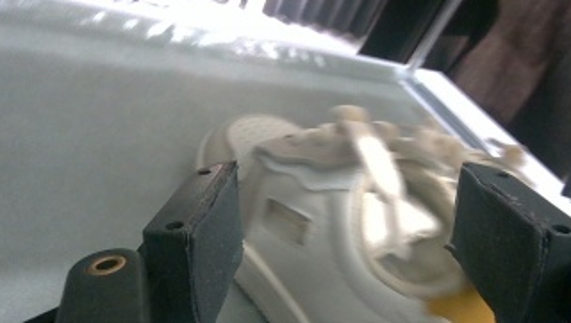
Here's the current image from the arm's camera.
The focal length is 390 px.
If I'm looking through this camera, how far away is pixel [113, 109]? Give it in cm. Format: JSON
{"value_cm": 20.6}

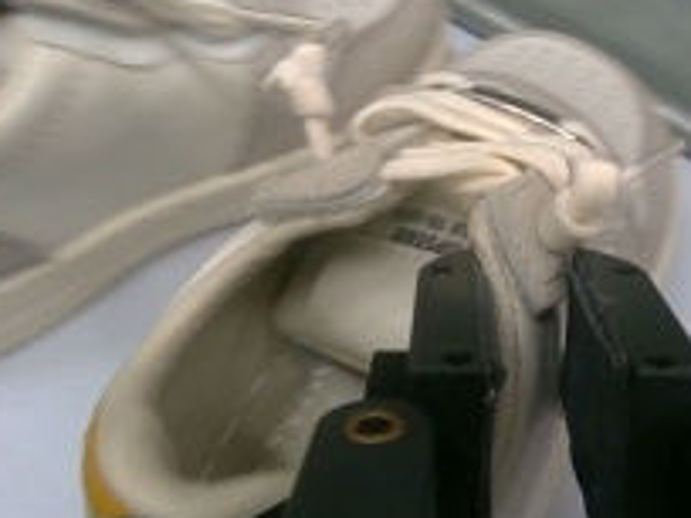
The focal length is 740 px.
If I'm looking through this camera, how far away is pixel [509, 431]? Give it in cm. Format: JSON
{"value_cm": 9.3}

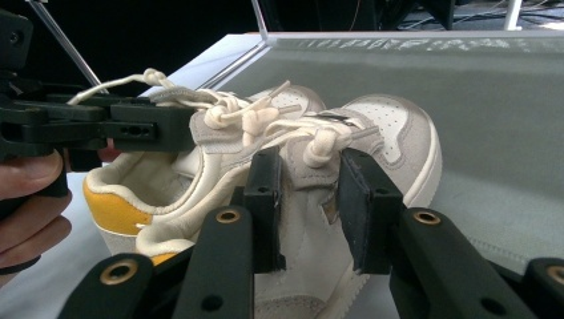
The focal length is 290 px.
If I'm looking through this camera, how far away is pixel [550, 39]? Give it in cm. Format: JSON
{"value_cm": 26.3}

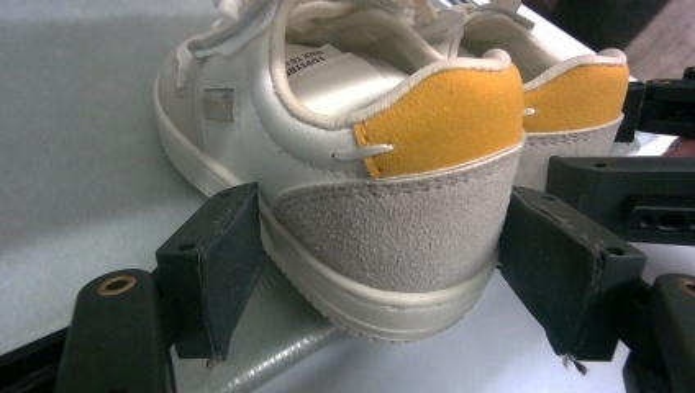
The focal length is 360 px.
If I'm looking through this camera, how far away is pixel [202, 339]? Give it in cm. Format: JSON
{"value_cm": 6.6}

